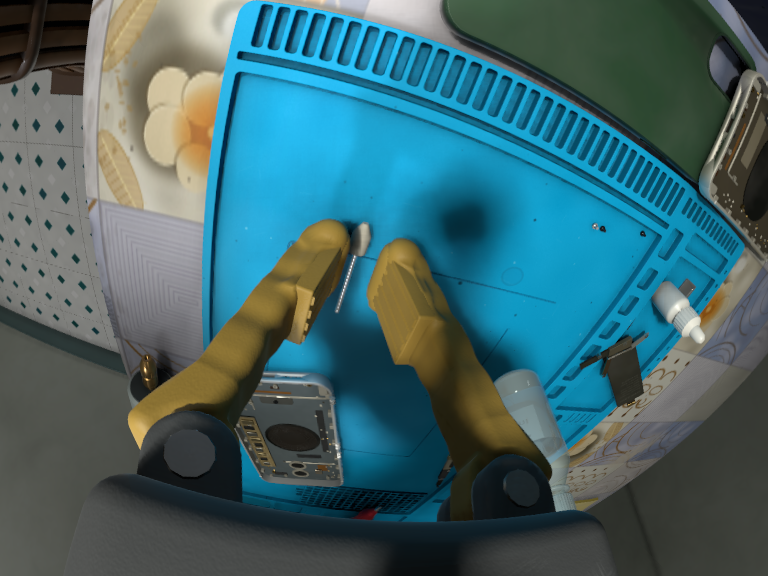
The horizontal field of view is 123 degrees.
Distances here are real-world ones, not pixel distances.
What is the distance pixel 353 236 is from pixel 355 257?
11 mm

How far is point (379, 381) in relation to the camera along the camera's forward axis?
0.207m

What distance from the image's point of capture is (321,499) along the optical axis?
32.6cm

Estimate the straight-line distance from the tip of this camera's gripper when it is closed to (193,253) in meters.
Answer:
0.084

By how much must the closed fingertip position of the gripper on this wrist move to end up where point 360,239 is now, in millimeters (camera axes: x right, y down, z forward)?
(0, -9, 7)

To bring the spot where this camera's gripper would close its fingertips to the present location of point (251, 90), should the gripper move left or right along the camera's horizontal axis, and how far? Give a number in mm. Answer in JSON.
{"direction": "left", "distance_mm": 39}

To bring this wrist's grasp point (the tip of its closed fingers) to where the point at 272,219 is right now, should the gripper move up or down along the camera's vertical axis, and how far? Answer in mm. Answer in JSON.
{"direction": "up", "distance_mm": 19}

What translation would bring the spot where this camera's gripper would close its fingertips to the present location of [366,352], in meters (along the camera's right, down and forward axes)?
(0.000, 0.045, 0.057)

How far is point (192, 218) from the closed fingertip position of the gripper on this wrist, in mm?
80

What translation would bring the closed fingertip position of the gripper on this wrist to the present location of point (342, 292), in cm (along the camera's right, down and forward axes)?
(-0.9, 1.2, 2.6)

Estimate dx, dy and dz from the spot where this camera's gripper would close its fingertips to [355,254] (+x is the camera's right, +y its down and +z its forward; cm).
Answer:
(-0.2, -0.4, 1.1)

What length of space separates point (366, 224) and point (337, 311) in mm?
47

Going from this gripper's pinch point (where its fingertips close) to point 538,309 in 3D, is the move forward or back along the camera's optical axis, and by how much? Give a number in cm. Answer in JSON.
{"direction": "forward", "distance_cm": 4.4}

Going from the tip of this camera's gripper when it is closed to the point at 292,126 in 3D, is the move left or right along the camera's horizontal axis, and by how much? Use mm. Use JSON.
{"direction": "left", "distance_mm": 25}

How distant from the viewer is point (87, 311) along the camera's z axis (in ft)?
3.529

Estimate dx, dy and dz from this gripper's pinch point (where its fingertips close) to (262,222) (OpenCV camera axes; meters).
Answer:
(-0.042, -0.018, 0.009)

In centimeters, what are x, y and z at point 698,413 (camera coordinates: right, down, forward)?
(39.7, 15.9, 30.6)

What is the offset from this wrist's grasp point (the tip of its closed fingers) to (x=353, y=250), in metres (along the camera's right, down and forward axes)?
(-0.003, -0.005, 0.010)

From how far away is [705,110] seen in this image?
4.05 inches
